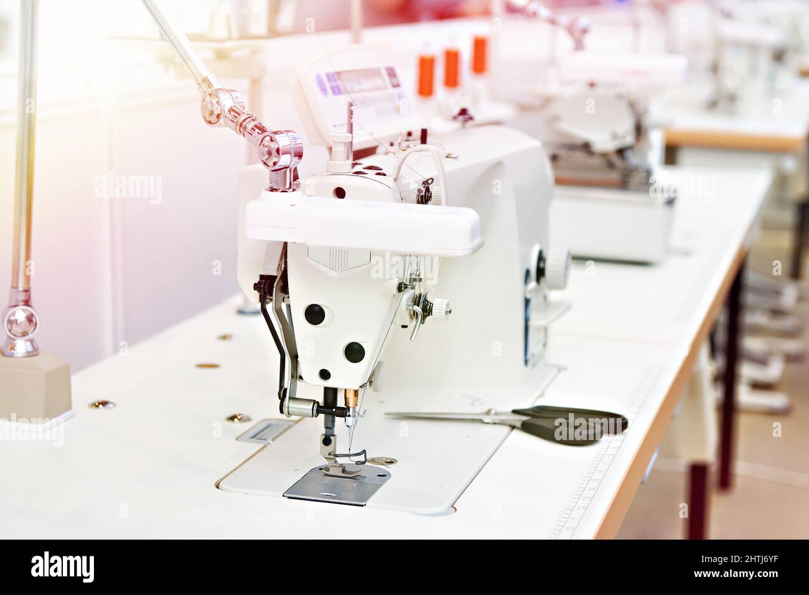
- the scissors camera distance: 153 cm
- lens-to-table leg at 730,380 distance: 285 cm
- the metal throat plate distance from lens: 140 cm
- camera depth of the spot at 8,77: 166 cm
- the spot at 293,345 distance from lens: 139 cm
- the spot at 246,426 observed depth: 155 cm
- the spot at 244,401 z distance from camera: 162 cm
